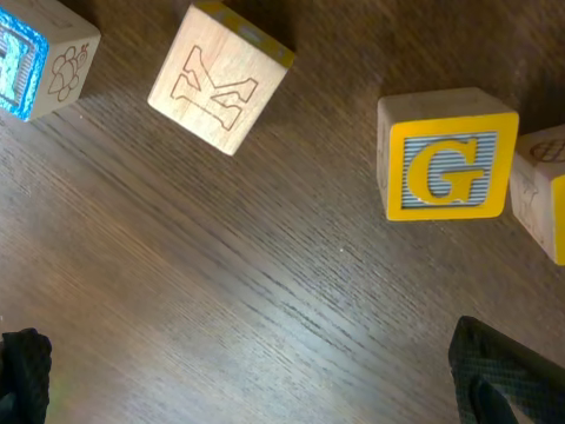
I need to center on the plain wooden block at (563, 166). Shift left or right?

Right.

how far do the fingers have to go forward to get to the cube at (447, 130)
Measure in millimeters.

Around 29 mm.

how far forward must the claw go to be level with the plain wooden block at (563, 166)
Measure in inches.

Around 1.1 in.

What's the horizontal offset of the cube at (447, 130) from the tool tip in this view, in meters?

0.056 m right.

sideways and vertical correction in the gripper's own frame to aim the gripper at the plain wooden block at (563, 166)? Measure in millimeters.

89 mm right, 38 mm up.

